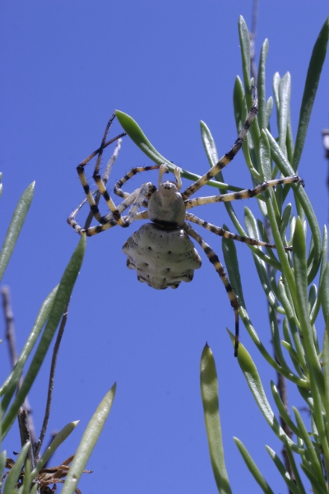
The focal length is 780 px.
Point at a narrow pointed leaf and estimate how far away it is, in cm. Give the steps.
Location: (261, 393)
Endpoints: (228, 331), (296, 452)
Span in the image = sqrt((296 - 228)**2 + (452 - 331)**2) = 139 px
Real span ~ 3.1 cm
Depth = focal length * real span / span in the image = 780 * 3.1 / 139 = 17.4 cm
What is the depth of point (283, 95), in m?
0.215
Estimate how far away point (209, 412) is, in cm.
16.2
